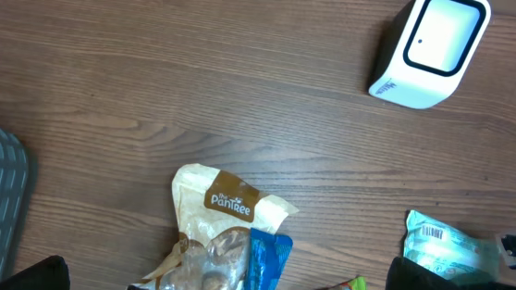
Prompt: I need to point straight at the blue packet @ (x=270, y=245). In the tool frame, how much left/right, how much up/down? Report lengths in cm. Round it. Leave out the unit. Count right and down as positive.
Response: (6, 18)

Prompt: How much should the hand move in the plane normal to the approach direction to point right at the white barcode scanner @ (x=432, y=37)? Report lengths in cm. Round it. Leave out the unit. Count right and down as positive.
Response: (25, -6)

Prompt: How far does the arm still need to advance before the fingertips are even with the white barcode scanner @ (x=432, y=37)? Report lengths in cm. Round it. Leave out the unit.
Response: 32

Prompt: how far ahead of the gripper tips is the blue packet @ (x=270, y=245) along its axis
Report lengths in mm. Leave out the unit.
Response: 226

